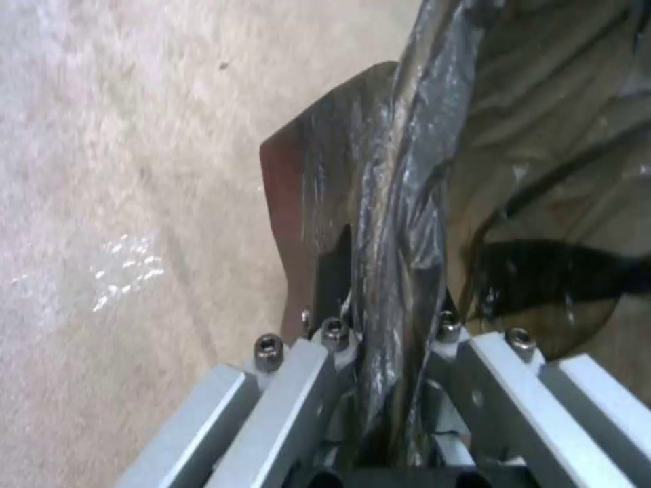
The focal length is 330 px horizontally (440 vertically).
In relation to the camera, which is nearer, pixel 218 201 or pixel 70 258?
pixel 70 258

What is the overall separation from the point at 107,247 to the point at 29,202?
0.068 m

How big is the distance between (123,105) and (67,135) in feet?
0.179

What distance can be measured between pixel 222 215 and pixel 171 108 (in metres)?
0.107

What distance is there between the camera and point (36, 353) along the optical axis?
0.272 metres

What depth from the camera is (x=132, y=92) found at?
1.145 feet

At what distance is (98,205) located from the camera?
310 millimetres

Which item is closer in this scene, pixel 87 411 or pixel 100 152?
pixel 87 411

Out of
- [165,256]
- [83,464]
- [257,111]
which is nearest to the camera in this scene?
[83,464]

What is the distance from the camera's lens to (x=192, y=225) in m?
0.337

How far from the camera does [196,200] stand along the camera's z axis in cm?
34.5

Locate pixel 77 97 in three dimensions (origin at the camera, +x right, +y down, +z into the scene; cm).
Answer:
(-24.5, -11.4, 32.7)

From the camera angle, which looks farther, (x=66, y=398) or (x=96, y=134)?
(x=96, y=134)

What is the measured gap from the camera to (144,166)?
0.334 meters

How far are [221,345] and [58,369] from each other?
0.427 feet

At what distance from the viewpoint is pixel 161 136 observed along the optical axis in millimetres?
348

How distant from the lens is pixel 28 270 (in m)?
0.281

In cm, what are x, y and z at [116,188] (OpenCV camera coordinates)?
(-20.1, -4.5, 31.9)

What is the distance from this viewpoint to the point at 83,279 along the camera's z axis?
0.293 m

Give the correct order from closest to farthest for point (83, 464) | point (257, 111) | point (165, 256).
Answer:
point (83, 464), point (165, 256), point (257, 111)

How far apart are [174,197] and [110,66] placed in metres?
0.129

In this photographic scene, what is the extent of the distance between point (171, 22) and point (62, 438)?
0.342m

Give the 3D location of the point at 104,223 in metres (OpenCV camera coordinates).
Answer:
(-0.205, -0.019, 0.308)
